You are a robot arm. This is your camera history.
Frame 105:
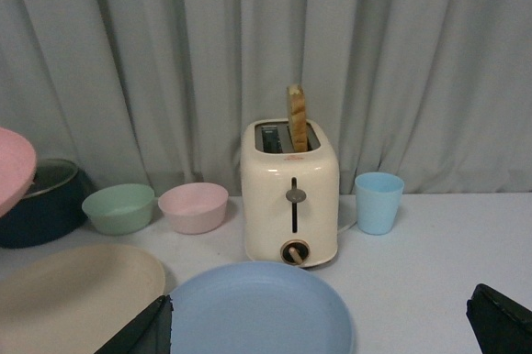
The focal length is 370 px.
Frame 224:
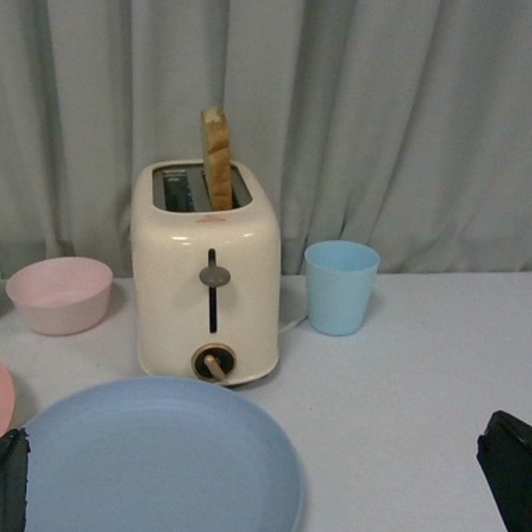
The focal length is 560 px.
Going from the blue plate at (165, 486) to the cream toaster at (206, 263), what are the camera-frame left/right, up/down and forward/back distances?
right: 3 centimetres; up: 17 centimetres; forward: 3 centimetres
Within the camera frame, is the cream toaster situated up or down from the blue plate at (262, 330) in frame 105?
up
